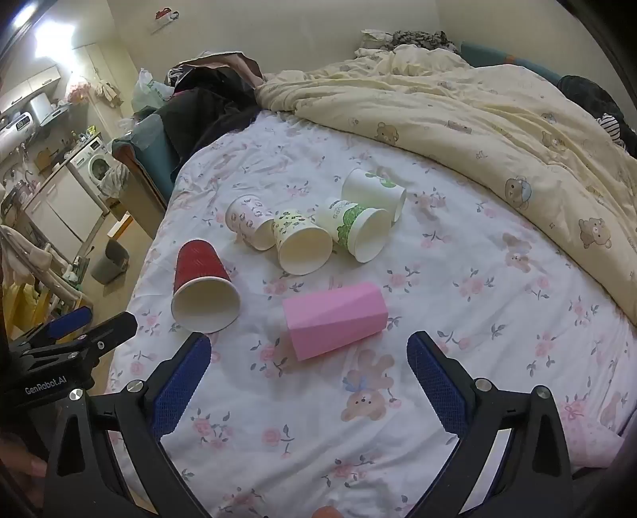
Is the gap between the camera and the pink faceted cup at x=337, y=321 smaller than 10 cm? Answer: no
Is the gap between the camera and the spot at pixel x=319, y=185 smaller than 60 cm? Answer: yes
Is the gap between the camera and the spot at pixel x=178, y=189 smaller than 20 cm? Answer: no
